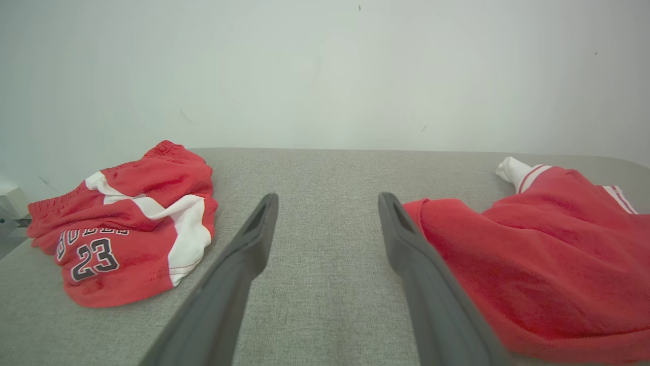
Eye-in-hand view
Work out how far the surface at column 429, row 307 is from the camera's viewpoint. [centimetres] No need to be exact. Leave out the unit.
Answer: 6
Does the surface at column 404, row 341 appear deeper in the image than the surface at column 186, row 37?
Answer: no
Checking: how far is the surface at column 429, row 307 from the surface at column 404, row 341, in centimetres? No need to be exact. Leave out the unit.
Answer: 14
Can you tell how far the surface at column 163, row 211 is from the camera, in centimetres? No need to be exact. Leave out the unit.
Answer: 24
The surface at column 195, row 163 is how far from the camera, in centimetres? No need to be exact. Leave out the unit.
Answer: 31
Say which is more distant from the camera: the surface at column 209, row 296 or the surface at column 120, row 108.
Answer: surface at column 120, row 108
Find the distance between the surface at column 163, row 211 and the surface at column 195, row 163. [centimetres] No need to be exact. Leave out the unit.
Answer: 9
